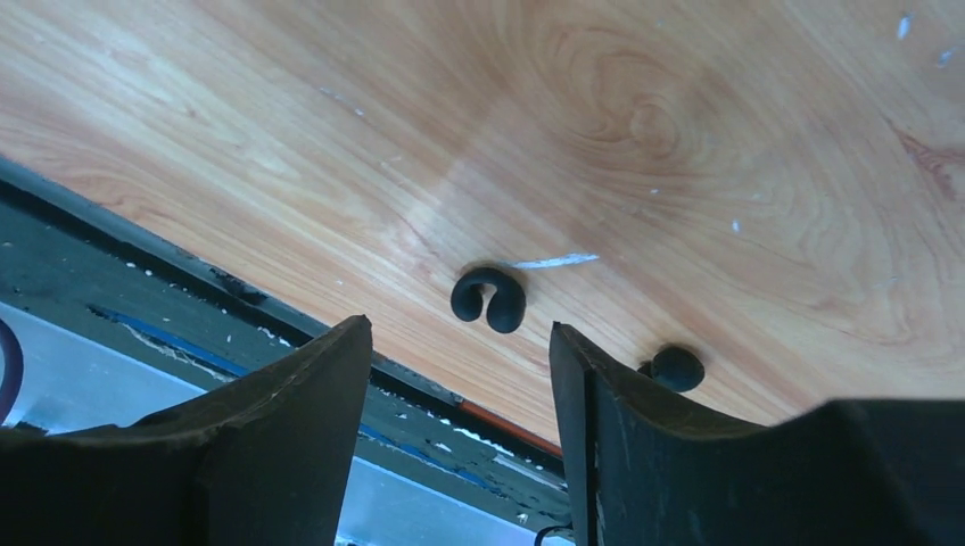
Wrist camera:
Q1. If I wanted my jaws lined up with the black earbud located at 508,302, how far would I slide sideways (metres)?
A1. 0.016m right

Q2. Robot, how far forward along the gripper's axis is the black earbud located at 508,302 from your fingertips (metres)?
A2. About 0.016m

